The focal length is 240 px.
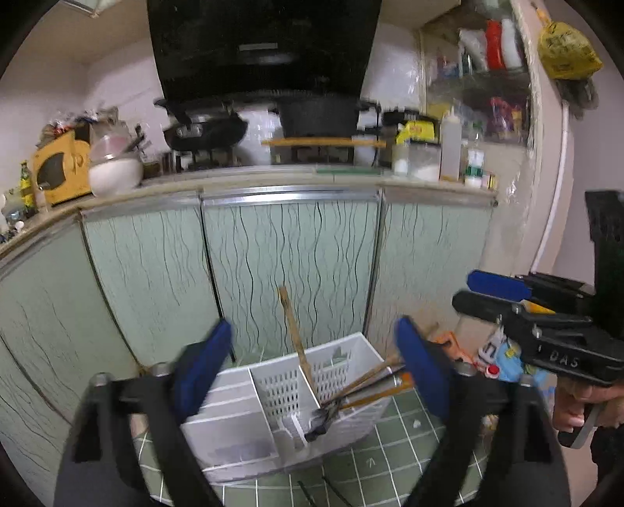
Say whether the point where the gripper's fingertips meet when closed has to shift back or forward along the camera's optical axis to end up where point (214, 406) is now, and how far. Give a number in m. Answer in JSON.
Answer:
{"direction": "forward", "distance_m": 0.044}

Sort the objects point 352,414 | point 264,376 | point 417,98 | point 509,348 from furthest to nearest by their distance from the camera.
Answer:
point 417,98 > point 509,348 > point 264,376 > point 352,414

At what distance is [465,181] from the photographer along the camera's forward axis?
0.650m

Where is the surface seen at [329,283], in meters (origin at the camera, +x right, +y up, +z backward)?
(0.047, -0.065, -0.664)

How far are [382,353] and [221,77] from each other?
4.186 ft

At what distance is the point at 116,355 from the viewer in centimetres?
61.3

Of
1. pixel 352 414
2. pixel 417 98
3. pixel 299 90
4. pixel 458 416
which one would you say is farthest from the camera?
pixel 417 98

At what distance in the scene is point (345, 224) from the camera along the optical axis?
593mm

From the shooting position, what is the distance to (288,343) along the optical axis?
0.748 metres

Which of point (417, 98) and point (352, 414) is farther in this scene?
point (417, 98)

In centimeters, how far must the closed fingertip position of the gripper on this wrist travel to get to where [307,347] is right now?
68.3

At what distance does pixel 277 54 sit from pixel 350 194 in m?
0.695

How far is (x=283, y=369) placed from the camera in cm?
24.3

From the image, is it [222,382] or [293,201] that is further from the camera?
[293,201]

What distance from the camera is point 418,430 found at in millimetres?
295

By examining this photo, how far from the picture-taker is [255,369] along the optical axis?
0.739ft

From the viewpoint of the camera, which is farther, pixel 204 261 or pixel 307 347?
pixel 307 347

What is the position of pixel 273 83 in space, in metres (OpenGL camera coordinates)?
(-0.166, 0.745, -0.802)

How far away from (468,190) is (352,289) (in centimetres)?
46.6

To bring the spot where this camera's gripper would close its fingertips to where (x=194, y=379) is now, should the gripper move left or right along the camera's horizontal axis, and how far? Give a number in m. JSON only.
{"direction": "left", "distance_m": 0.044}

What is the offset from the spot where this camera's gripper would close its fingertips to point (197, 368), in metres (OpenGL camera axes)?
(-0.044, -0.007, 0.053)

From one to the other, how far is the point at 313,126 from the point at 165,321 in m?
0.792

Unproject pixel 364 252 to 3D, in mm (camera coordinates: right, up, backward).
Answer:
(139, 20, -632)

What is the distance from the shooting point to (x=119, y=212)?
0.492m

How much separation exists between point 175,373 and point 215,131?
30.00 inches

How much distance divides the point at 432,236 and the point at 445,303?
29.0 centimetres

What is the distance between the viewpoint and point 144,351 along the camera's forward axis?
0.711m
